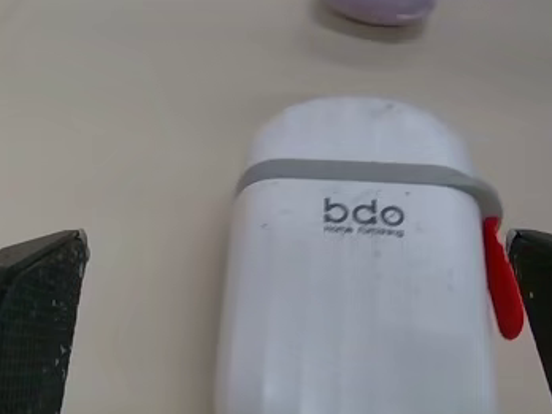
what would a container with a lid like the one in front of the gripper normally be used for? it's normally used for storing things and keeping them covered.
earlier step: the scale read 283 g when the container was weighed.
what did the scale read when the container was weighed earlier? it read 283 g.
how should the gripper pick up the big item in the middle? grip both sides gently and evenly
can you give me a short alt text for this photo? a white rounded item with a grey band and a red tab sits on a pale surface between two dark gripper fingers.
Need depth of point (383, 310) from the camera. Round it. 13 cm
